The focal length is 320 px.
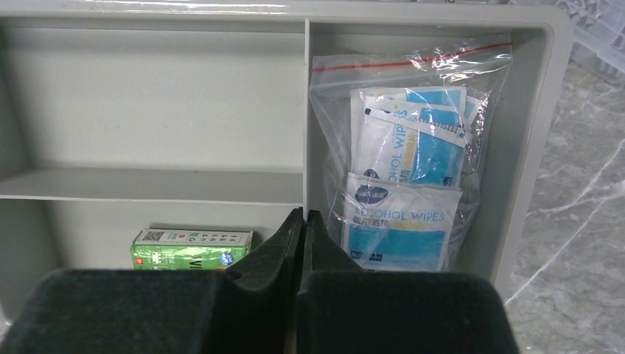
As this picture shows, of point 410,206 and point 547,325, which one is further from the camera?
point 547,325

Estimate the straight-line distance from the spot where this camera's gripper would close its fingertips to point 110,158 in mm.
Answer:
101

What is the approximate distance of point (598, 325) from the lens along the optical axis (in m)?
0.310

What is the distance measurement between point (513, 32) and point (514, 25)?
15 mm

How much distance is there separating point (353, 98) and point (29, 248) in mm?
176

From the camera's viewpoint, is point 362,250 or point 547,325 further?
point 547,325

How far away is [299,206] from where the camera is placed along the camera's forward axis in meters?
0.142

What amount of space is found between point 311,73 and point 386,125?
1.46 inches

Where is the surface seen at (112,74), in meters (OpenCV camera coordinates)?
(-0.094, -0.046, 0.145)

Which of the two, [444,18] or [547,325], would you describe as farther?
[547,325]

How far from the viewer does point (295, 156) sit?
0.154m

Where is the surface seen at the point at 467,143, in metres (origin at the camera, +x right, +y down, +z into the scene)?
(0.063, -0.014, 0.134)

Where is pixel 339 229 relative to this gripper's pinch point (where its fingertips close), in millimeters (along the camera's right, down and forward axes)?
(15, 6, -1)

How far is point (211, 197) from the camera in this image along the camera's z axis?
138 mm

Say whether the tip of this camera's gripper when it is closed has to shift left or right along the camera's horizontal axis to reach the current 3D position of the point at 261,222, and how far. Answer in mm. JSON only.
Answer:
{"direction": "left", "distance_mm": 23}

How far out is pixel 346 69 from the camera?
0.131 meters

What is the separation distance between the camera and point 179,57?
0.463ft

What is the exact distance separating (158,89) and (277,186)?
0.070 m

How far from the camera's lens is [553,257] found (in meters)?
0.308

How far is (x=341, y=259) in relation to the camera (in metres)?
0.086

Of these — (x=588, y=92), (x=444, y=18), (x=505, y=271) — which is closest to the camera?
(x=444, y=18)

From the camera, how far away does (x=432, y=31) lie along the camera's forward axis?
0.123 m

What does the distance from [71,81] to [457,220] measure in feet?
0.620

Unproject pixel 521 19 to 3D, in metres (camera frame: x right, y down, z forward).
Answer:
(0.067, -0.052, 0.105)

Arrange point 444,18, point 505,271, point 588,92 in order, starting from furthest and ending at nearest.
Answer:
point 588,92 → point 505,271 → point 444,18

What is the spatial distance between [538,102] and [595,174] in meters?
0.265

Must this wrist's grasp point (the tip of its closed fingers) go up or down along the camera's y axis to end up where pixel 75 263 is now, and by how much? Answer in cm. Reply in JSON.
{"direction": "down", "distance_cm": 3.1}
